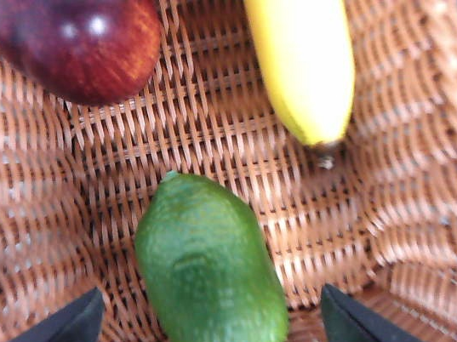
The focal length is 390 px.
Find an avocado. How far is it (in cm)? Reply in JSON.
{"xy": [208, 276], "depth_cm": 13.9}
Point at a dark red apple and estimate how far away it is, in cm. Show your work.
Pixel: (75, 47)
Endpoints: (1, 52), (158, 52)
Span in the image = 158 - 1 = 157 px
Actual span ≈ 6.1 cm
Distance = focal length · actual span / span in the image = 390 · 6.1 / 157 = 15.2 cm
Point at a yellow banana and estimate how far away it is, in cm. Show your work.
Pixel: (305, 64)
Endpoints: (266, 88), (354, 71)
Span in the image = √((354 - 266)² + (88 - 71)²) = 90 px
Actual span ≈ 3.6 cm
Distance = focal length · actual span / span in the image = 390 · 3.6 / 90 = 15.6 cm
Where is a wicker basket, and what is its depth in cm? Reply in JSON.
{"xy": [411, 213], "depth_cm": 16.3}
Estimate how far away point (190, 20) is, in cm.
19.4
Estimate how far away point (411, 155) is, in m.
0.157
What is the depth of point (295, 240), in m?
0.192
